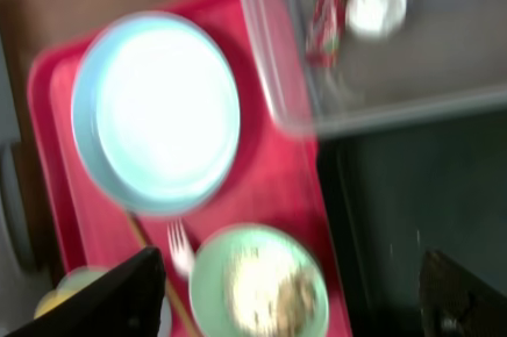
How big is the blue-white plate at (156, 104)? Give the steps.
True size: about 18.7 cm
Opposite edges: (156, 13), (156, 213)
Size in the image = 213 - 13 = 200 px
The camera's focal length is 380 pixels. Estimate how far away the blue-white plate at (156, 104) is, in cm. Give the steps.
Distance from the camera = focal length * true size / size in the image = 380 * 18.7 / 200 = 35.5 cm
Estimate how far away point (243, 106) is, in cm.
34.5
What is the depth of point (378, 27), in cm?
28.4
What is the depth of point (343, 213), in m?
0.316
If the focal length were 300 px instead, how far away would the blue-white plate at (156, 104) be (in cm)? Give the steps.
Distance from the camera = focal length * true size / size in the image = 300 * 18.7 / 200 = 28.1 cm
